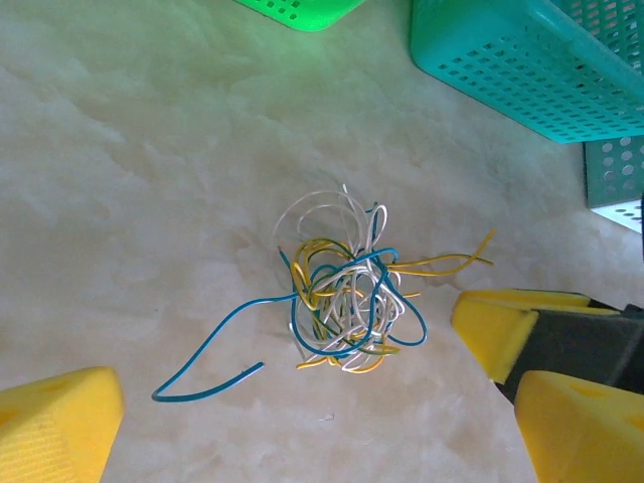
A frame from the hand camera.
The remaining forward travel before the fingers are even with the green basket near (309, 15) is eight inches.
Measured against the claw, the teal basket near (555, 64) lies right.
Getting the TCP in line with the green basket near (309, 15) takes zero inches left and four inches up.
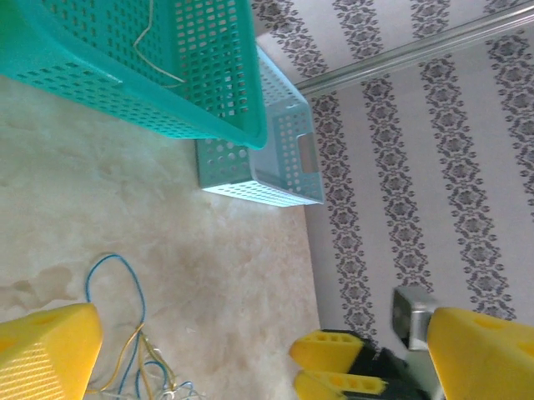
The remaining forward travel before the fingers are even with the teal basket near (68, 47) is four inches.
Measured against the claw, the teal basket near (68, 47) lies left.
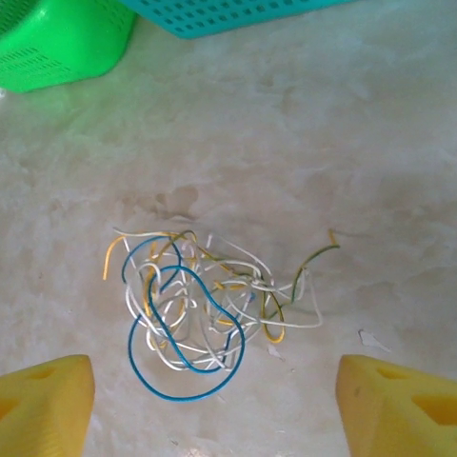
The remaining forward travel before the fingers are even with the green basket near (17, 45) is ten inches.
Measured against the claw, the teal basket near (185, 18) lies left.
